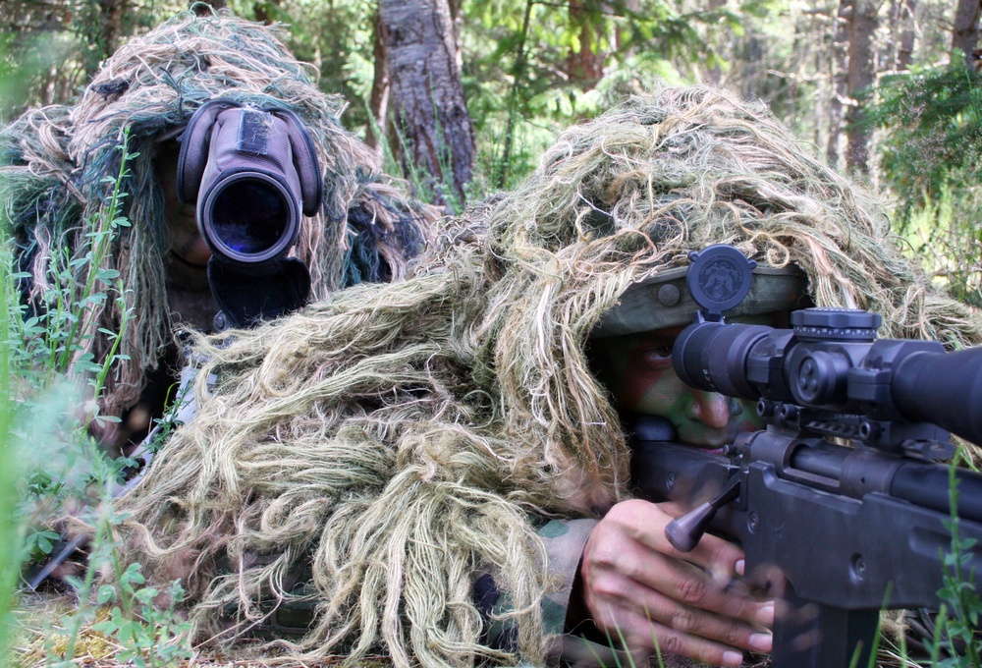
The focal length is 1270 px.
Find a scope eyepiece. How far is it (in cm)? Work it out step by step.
Position in the image: (718, 357)
Endpoints: (672, 353), (746, 360)
Apparent size = sqrt((746 - 672)^2 + (360 - 353)^2) = 74 px
True size ≈ 5.5 cm
Distance from the camera = focal length * true size / apparent size = 1270 * 5.5 / 74 = 94.4 cm
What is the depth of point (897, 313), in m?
1.073
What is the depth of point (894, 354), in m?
0.804
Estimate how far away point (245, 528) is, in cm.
107.7
